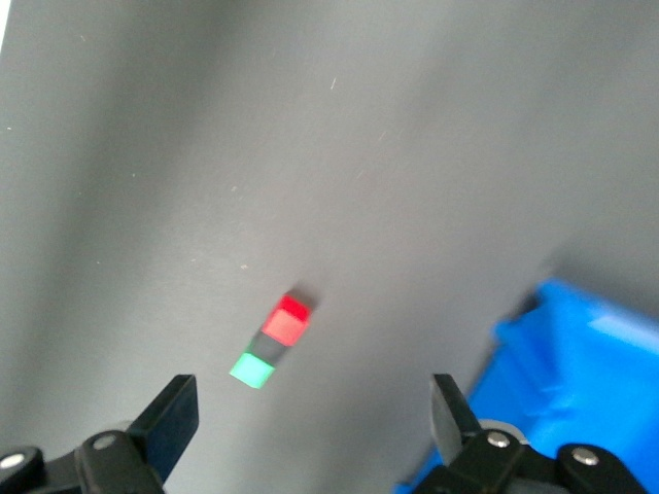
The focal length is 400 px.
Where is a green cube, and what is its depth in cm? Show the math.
Pixel: (250, 369)
Edge pixels: (245, 382), (259, 359)
Span in pixels = √((259 - 245)² + (382 - 359)²) = 27 px
Real span ≈ 3.2 cm
Distance = focal length × real span / span in pixels = 400 × 3.2 / 27 = 47.4 cm
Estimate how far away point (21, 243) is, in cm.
44.4
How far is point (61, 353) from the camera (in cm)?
48.5
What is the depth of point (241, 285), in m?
0.45
